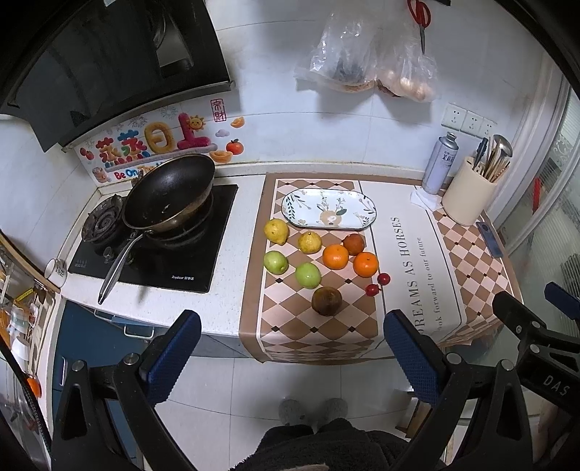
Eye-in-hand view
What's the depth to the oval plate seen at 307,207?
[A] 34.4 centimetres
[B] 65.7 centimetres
[B]

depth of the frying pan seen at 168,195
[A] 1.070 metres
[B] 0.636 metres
[B]

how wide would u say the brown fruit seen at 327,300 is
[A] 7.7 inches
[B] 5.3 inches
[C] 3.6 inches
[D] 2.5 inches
[D]

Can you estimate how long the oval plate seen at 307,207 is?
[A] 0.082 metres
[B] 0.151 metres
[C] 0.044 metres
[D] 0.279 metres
[D]

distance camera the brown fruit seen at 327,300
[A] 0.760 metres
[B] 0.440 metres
[B]

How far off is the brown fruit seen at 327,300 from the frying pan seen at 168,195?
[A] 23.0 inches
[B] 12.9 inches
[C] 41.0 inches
[A]

